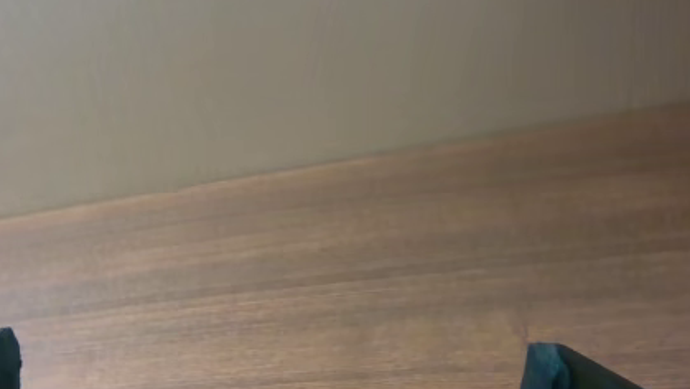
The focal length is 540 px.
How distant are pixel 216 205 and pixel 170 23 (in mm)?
206

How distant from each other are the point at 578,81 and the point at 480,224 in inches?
9.30

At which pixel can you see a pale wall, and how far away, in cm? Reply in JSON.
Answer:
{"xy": [284, 25], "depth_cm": 56.2}

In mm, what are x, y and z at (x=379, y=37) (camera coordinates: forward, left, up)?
(569, -35, 167)

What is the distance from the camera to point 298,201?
1.845ft

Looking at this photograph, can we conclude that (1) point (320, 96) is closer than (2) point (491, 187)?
No

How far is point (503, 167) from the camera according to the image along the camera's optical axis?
54.9 cm

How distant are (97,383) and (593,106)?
21.78 inches

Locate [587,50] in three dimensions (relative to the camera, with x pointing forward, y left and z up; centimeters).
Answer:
(57.8, -24.8, 15.0)

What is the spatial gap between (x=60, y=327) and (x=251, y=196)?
0.24 m

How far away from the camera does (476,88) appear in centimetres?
59.7

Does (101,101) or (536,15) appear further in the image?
(101,101)

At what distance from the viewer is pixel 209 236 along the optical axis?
0.53m

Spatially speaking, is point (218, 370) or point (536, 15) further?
point (536, 15)

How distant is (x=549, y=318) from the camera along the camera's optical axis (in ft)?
1.18

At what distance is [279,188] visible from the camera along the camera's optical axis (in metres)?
0.59

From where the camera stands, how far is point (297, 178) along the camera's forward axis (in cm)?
61.2

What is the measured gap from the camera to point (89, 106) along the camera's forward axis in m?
0.60
